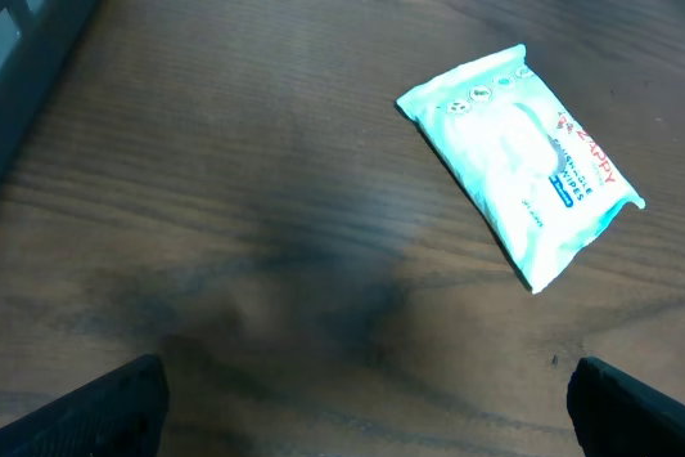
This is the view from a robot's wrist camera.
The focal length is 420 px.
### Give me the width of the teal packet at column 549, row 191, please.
64 millimetres

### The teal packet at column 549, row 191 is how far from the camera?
203 millimetres

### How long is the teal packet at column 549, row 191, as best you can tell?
121 millimetres

